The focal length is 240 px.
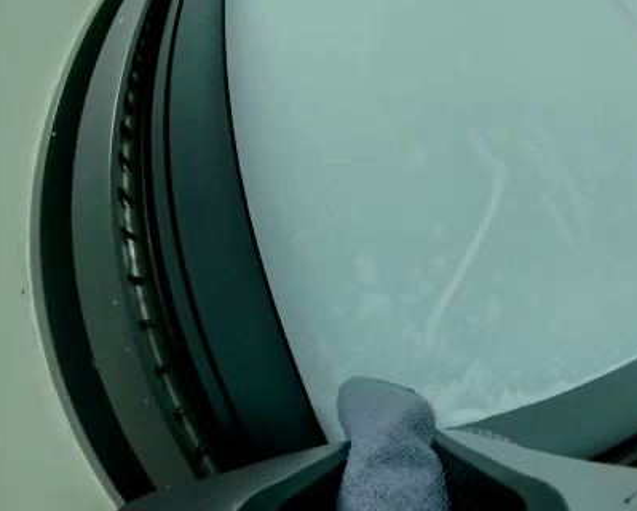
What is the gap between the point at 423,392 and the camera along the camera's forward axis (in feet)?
0.355

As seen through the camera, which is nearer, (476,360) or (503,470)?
(503,470)

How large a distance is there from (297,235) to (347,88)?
92mm

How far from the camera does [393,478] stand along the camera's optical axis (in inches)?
2.36

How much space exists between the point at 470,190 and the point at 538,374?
0.110m

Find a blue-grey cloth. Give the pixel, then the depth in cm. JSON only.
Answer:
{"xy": [391, 475], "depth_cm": 6.1}

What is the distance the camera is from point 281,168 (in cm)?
14.5

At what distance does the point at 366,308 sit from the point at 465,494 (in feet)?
0.314

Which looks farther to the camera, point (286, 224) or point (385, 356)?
point (286, 224)

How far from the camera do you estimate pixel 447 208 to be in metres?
0.112

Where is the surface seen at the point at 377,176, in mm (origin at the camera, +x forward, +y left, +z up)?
(125, -30, 43)

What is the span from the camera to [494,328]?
3.87 inches

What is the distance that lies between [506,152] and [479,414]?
5.88 inches

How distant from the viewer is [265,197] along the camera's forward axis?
0.483ft

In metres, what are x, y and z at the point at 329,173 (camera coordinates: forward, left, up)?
(0.134, -0.005, 0.045)

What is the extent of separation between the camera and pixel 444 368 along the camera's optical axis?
10.5 centimetres

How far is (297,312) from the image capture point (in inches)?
5.33
